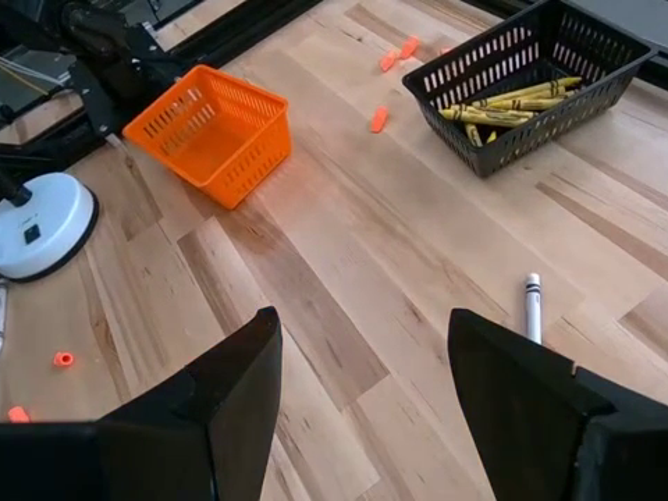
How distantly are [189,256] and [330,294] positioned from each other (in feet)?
0.487

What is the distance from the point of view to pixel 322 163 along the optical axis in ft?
1.433

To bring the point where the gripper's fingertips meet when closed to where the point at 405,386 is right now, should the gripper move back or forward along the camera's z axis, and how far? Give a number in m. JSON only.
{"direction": "forward", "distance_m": 0.194}

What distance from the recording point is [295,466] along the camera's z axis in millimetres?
295

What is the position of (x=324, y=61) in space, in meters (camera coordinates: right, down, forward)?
(-0.011, -0.220, 0.523)

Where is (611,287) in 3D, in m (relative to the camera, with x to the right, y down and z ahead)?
(0.186, 0.025, 0.301)

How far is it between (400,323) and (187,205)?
256mm

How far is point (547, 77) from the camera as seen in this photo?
41.6 centimetres

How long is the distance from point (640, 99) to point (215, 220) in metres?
0.388

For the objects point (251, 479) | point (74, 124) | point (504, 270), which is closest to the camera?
point (251, 479)

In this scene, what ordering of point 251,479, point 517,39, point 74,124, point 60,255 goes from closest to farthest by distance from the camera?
point 251,479
point 517,39
point 60,255
point 74,124

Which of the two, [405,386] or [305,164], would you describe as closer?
[405,386]

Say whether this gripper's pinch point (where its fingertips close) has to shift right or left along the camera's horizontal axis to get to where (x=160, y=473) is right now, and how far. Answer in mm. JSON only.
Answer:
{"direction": "left", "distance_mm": 27}

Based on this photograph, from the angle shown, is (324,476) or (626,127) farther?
(626,127)

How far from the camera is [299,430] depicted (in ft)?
1.008

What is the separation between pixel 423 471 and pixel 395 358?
0.073 meters

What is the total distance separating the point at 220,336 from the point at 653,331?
0.996 ft

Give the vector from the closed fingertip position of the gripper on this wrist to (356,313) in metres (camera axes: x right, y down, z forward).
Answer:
(0.008, 0.030, 0.233)

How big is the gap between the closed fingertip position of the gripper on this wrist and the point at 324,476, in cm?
21.9

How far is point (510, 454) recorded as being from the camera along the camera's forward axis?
0.255 ft

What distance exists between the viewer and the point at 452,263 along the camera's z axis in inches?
13.49

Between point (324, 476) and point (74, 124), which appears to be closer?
point (324, 476)

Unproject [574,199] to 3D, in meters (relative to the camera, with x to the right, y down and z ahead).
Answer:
(0.183, -0.039, 0.343)

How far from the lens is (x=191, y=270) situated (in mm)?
410

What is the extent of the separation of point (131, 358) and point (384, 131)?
30.7cm

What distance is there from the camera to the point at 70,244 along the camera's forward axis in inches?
18.11

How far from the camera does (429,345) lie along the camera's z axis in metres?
0.314
